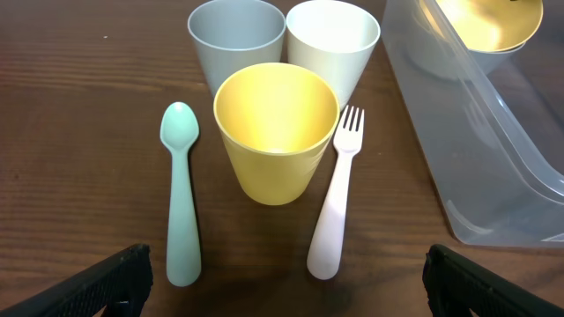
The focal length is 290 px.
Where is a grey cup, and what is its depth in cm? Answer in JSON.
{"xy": [235, 26], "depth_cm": 25.1}
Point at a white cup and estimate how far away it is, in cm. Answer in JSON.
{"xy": [333, 34], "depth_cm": 26.0}
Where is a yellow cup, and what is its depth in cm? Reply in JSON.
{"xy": [275, 102], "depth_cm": 20.8}
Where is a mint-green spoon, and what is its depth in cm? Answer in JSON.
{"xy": [179, 126], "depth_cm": 24.9}
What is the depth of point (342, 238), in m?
0.209
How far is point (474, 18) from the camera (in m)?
0.307
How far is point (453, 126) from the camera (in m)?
0.205
